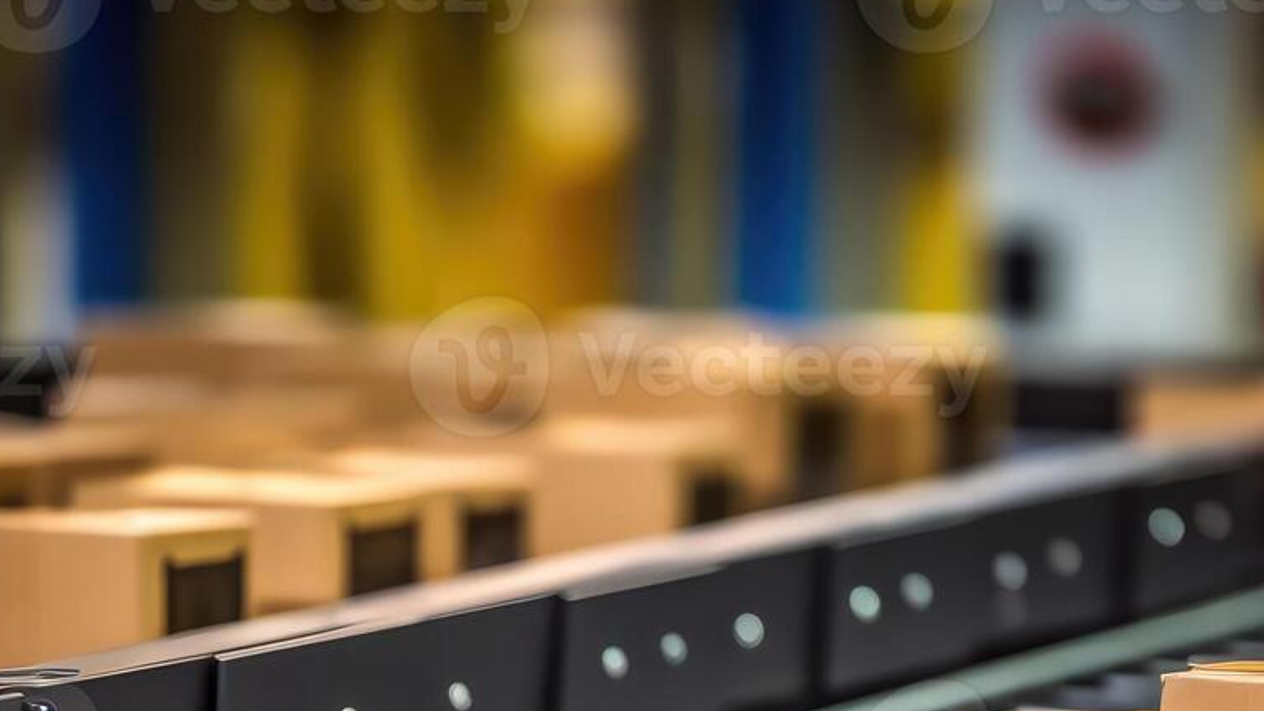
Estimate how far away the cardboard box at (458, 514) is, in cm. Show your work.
Endpoints: (324, 462), (530, 478)
True size ≈ 32.2 cm
Size in pixels = √((530 − 324)² + (478 − 462)²) = 207 px
Focal length ≈ 3120 px
Depth = focal length × true size / size in pixels = 3120 × 32.2 / 207 = 485.3 cm
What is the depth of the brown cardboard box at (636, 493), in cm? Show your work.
Endpoints: (532, 489), (740, 466)
True size ≈ 35.1 cm
Size in pixels = √((740 − 532)² + (489 − 466)²) = 209 px
Depth = focal length × true size / size in pixels = 3120 × 35.1 / 209 = 524.0 cm
